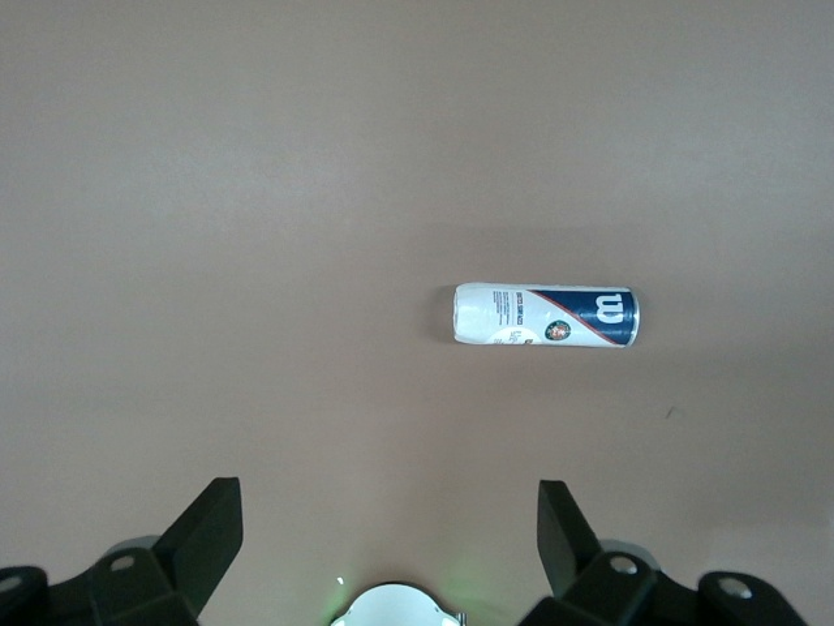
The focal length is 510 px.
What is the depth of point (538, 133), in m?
0.62
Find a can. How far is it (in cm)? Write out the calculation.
Position in the image: (493, 313)
Opposite edges: (454, 312), (639, 318)
Span in the image = sqrt((639 - 454)^2 + (318 - 312)^2) = 185 px
Physical span ≈ 22.0 cm
Distance = focal length * physical span / span in the image = 510 * 22.0 / 185 = 60.6 cm
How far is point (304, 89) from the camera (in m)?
0.61
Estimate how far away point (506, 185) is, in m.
0.63
